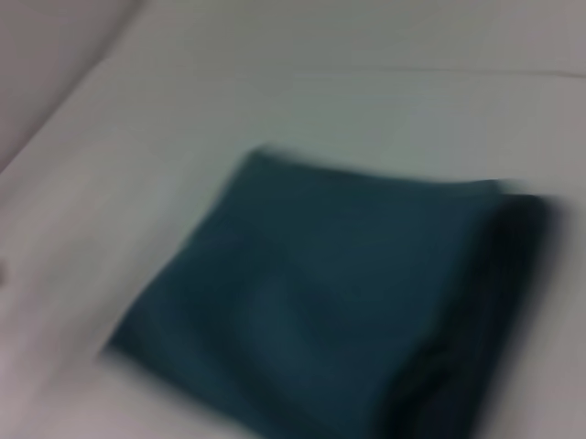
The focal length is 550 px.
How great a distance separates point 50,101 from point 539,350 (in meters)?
0.781

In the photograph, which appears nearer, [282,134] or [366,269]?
[366,269]

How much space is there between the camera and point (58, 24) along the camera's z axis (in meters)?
0.833

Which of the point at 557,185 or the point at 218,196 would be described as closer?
the point at 557,185

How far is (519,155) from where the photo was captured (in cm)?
38.9

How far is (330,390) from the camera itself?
0.348 metres

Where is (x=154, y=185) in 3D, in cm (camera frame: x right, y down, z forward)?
(-15.6, -3.9, 59.8)

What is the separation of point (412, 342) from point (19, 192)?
61.5cm

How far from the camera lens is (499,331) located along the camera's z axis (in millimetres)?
322

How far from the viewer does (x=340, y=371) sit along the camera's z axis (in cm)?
35.2

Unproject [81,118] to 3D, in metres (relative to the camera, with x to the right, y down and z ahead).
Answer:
(-0.309, -0.146, 0.793)

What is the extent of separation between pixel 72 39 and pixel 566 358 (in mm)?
813

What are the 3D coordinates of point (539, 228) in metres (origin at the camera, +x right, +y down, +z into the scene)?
(0.150, 0.004, 0.348)

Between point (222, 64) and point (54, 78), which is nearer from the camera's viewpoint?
point (222, 64)

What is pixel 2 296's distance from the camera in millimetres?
609

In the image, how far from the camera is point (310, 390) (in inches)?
13.96

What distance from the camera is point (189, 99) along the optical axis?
0.671 meters

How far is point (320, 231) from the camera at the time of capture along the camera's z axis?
43.2 cm

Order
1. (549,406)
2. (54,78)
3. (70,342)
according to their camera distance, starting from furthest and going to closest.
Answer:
(54,78), (70,342), (549,406)

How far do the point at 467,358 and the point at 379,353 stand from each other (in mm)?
53

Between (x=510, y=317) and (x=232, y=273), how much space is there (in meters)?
0.219

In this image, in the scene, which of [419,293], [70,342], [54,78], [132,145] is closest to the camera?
[419,293]

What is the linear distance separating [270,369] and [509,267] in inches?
6.66
